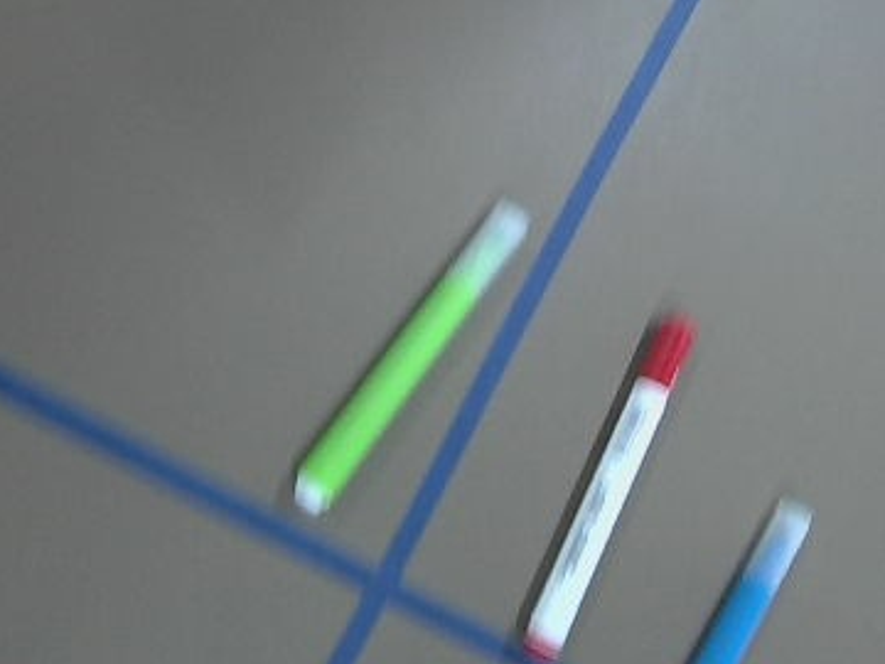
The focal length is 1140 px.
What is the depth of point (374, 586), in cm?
43.6
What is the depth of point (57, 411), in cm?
40.3
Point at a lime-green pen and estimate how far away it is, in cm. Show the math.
Position in the image: (338, 456)
Opposite edges: (301, 505), (518, 207)
Apparent size = √((518 - 301)² + (505 - 207)²) = 369 px
True size ≈ 15.3 cm
Depth = focal length × true size / apparent size = 1140 × 15.3 / 369 = 47.3 cm
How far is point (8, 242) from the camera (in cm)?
40.7
